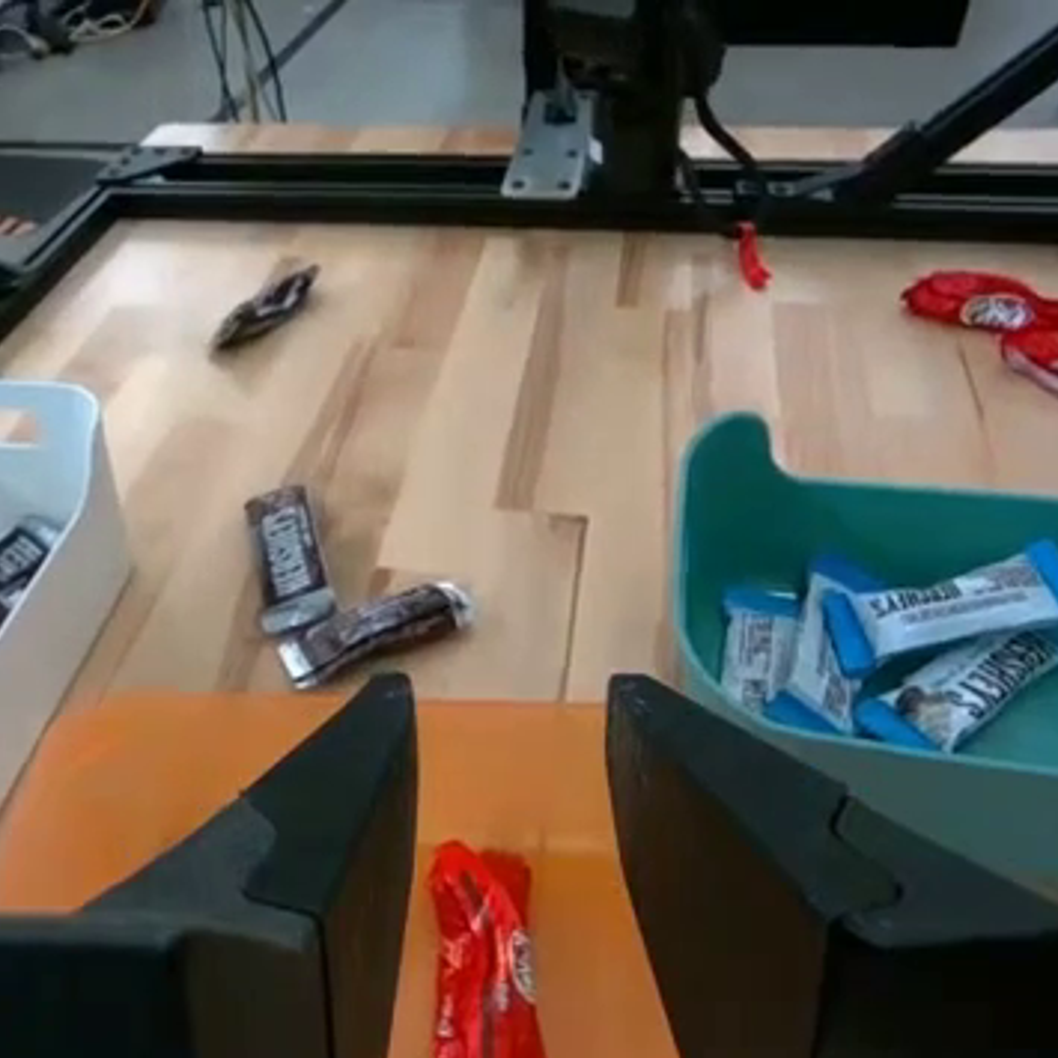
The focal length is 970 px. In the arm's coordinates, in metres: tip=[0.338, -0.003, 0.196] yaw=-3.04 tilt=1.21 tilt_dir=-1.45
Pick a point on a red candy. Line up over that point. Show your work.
Red candy: at (475, 931)
Where the gripper would land: below the image
Error right in the image ≈ -0.005 m
Error up in the image ≈ 0.067 m
Image right, in the arm's axes = (cos(yaw), sin(yaw)) = (cos(-3.04), sin(-3.04)) = (-0.995, -0.101)
Image up, in the arm's axes = (-sin(yaw), cos(yaw)) = (0.101, -0.995)
Move = error right × image right + error up × image up = -0.005 × (-0.995, -0.101) + 0.067 × (0.101, -0.995) = (0.012, -0.066) m
Target = tip + move = (0.338, -0.003) + (0.012, -0.066) = (0.350, -0.069) m
Length of the move = √(0.012² + (-0.066)²) = 0.067 m
Already lined up (within 0.02 m)? 0.067 ≥ 0.02, so no
